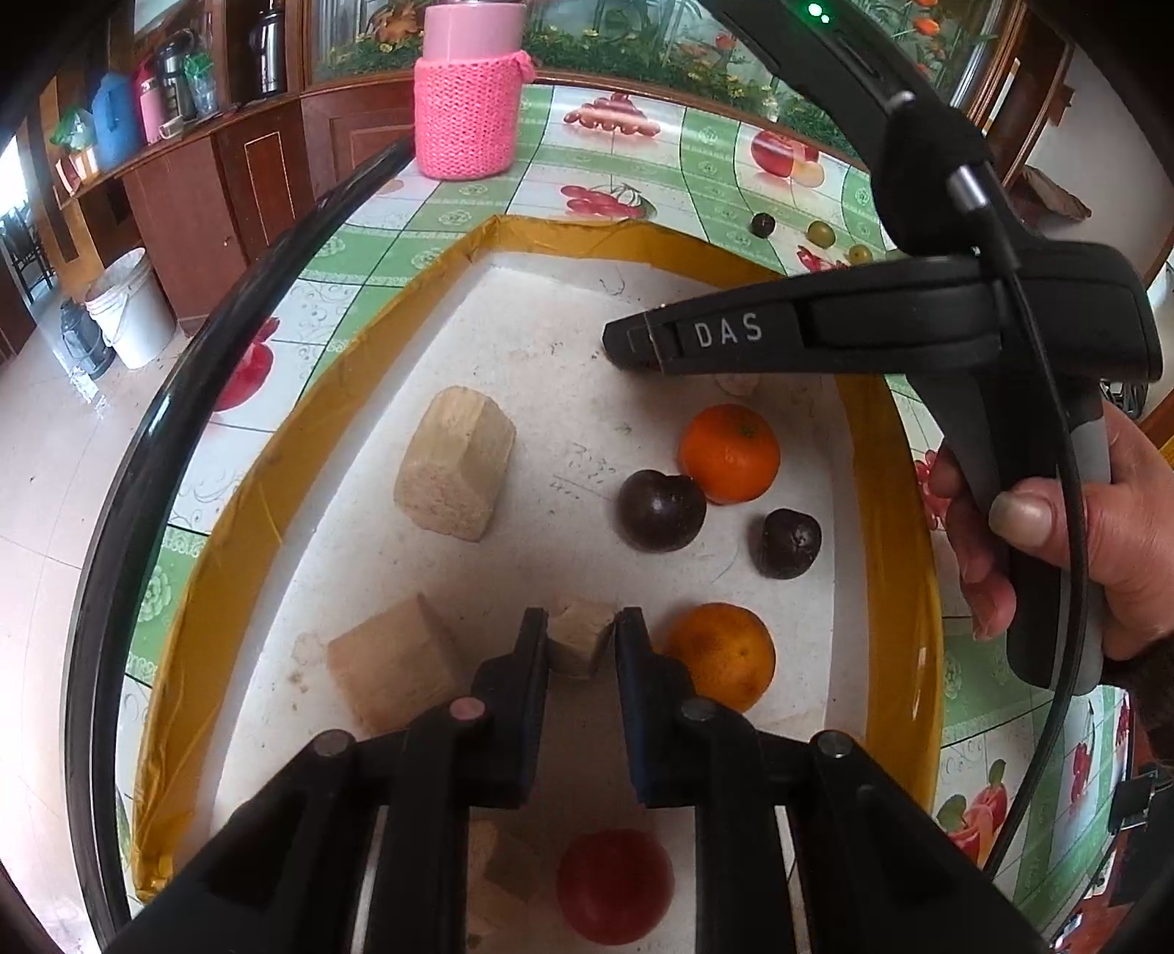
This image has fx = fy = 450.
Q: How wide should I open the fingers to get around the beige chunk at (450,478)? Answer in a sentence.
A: The span of the beige chunk at (450,478) from edge to edge is 1.1 in.
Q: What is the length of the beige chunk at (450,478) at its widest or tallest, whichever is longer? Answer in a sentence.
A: The span of the beige chunk at (450,478) along its longest direction is 1.7 in.
